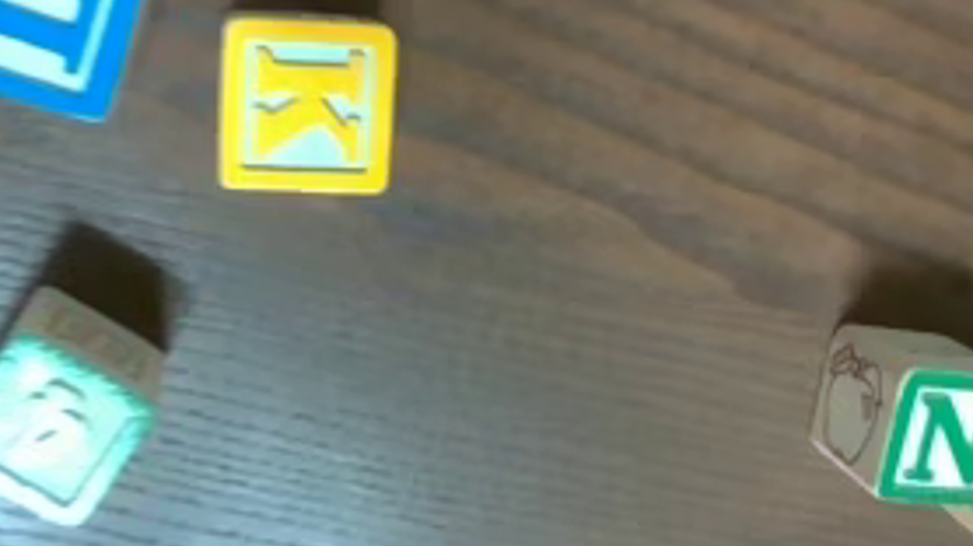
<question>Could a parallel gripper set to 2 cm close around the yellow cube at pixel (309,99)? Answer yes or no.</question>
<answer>no</answer>
